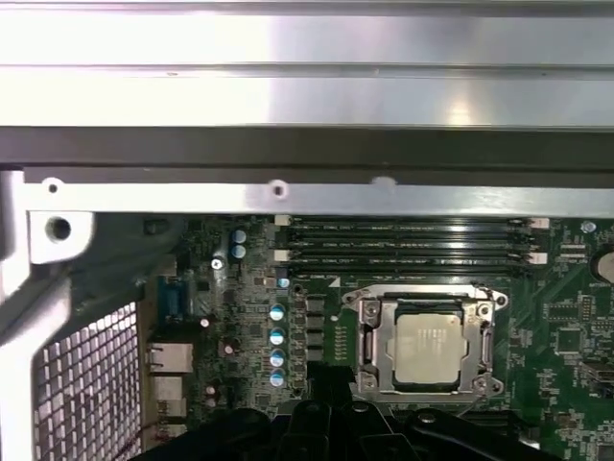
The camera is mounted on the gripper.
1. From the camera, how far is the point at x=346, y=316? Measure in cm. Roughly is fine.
24 cm
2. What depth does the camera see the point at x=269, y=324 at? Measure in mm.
240 mm
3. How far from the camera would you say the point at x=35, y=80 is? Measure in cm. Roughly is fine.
24 cm
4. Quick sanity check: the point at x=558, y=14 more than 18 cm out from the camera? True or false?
true
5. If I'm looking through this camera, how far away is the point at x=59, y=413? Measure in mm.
138 mm
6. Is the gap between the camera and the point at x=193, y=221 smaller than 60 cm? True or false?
true
